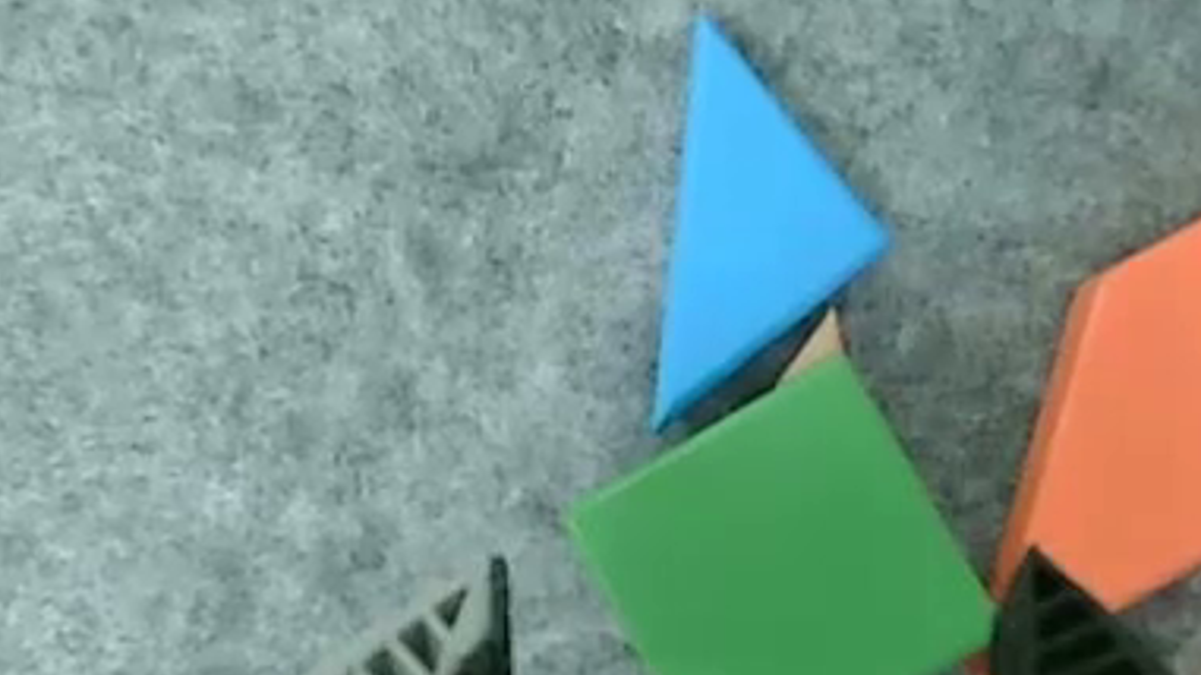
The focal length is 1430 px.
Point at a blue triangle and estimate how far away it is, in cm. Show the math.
Position in the image: (748, 225)
Edges: (671, 223), (884, 248)
Apparent span = sqrt((884 - 671)**2 + (248 - 223)**2) = 214 px
True span ~ 2.2 cm
Distance = focal length * true span / apparent span = 1430 * 2.2 / 214 = 14.7 cm
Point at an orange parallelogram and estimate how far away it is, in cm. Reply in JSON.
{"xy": [1186, 373], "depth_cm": 14.8}
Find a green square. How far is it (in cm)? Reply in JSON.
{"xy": [783, 569], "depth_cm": 13.9}
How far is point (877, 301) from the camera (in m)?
0.15
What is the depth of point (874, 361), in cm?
15.5
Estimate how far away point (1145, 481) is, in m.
0.15
